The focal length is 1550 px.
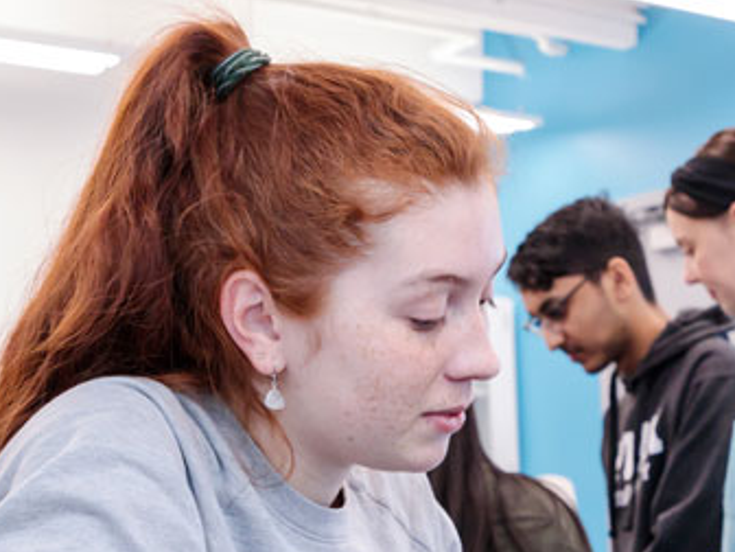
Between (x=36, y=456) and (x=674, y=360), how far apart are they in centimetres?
193

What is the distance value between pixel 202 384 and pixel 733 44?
17.0 feet

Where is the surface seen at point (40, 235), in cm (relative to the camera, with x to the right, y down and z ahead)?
(-133, -16, 636)

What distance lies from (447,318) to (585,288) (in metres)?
1.93

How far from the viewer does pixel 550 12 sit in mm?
6454

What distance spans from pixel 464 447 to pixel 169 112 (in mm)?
1205

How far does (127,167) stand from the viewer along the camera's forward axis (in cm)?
127

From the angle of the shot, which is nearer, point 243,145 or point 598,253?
point 243,145

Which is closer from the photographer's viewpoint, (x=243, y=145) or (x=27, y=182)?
(x=243, y=145)

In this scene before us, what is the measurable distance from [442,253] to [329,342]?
111mm

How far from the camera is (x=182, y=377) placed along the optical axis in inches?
47.9

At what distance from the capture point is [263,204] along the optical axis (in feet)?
3.95

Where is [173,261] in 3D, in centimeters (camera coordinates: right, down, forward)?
(-15, -1, 124)

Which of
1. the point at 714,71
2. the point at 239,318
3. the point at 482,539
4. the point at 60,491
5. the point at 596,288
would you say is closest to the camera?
the point at 60,491

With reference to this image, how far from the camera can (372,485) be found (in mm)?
1383

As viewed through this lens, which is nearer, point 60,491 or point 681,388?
point 60,491

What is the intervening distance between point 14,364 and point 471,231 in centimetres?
38

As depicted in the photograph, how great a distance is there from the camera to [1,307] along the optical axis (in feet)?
20.6

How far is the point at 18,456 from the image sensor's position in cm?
105

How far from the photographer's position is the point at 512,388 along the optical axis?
7.04 meters

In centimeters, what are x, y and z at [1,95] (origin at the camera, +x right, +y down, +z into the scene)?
(-149, -73, 640)

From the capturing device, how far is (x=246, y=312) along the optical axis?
120 centimetres

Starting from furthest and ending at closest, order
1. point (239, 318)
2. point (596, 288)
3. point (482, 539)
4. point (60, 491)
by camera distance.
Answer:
point (596, 288)
point (482, 539)
point (239, 318)
point (60, 491)
